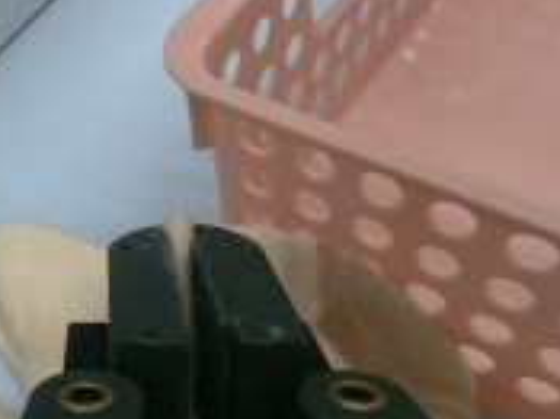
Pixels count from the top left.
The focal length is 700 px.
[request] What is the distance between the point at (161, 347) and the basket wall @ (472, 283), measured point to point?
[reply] ~9.8 centimeters
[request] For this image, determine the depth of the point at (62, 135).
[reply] ~25.7 centimeters
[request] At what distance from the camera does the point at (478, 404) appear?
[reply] ~19.0 centimeters
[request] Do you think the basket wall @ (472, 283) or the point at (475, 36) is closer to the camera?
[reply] The basket wall @ (472, 283)
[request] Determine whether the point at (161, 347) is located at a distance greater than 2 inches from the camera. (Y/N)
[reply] Y
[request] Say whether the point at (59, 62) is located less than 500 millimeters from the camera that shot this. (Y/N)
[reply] Y
